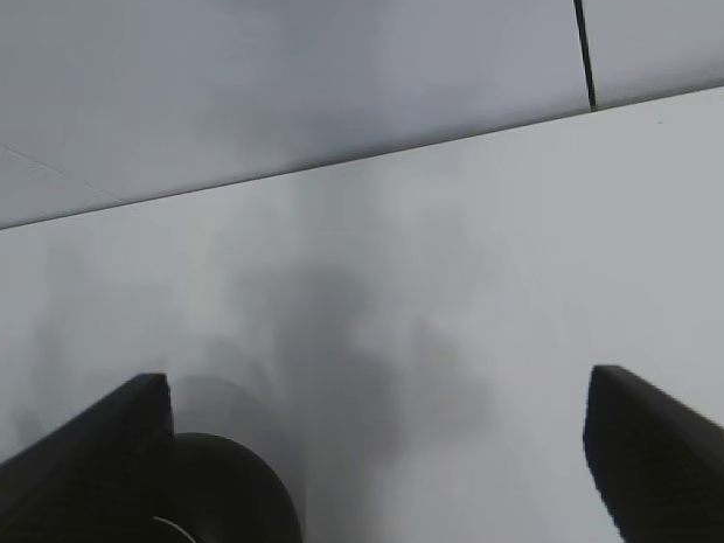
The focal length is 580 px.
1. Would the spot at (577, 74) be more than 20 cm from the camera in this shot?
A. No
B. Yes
B
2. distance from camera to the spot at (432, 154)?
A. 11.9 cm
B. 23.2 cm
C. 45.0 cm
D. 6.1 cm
C
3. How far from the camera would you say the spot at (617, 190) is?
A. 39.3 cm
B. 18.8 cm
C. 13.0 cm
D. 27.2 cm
A
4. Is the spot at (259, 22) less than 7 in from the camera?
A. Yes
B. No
B
